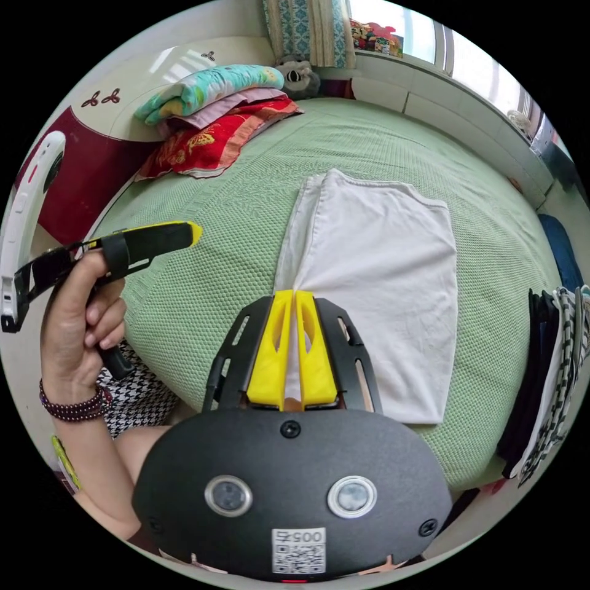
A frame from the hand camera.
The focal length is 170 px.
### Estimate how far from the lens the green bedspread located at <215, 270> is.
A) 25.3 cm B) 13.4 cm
A

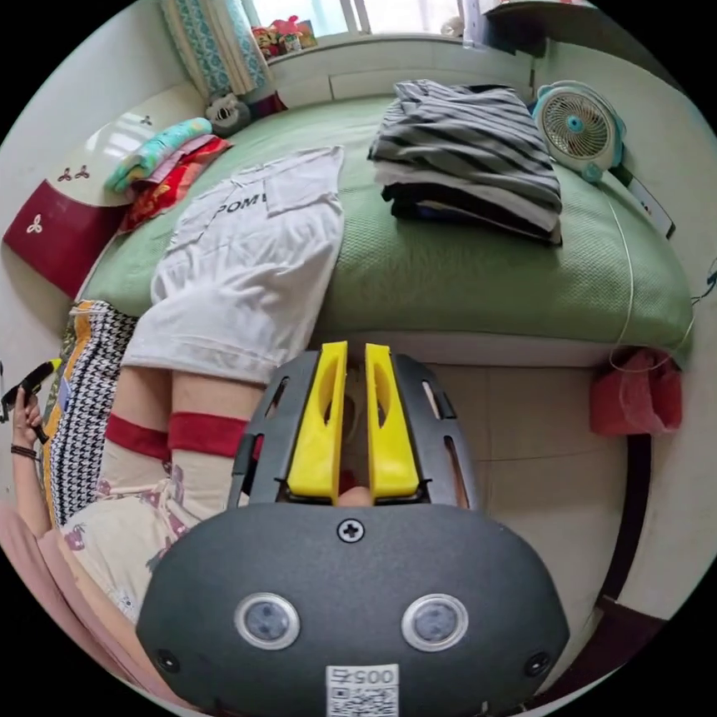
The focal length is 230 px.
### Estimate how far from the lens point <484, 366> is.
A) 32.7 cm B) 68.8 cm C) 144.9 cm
B

